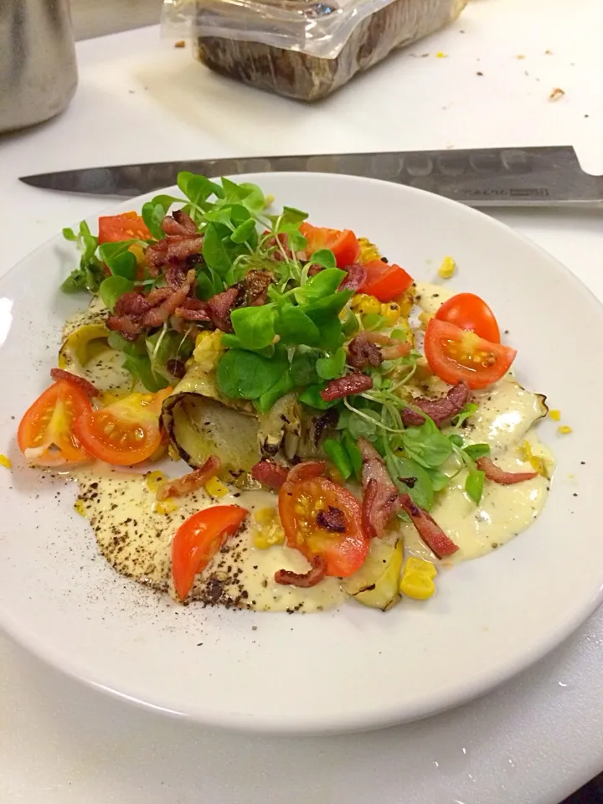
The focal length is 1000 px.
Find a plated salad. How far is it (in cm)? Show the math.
Pixel: (281, 411)
Edge pixels: (64, 332), (541, 507)
Apparent span = sqrt((541 - 64)^2 + (507 - 332)^2) = 508 px
True span: about 19.8 cm
Distance from the camera = focal length * true span / apparent span = 1000 * 19.8 / 508 = 39.0 cm
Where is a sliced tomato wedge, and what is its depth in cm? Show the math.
Pixel: (308, 519)
Edge pixels: (291, 469), (354, 571)
Apparent span = sqrt((354 - 291)^2 + (571 - 469)^2) = 120 px
True span: about 4.4 cm
Distance from the camera = focal length * true span / apparent span = 1000 * 4.4 / 120 = 36.7 cm
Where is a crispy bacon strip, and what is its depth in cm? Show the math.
Pixel: (376, 492)
Edge pixels: (371, 444), (380, 535)
Apparent span = sqrt((380 - 371)^2 + (535 - 444)^2) = 91 px
True span: about 3.3 cm
Distance from the camera = focal length * true span / apparent span = 1000 * 3.3 / 91 = 36.3 cm
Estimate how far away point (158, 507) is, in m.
0.382
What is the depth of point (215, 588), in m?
0.354
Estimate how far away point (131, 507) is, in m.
0.382
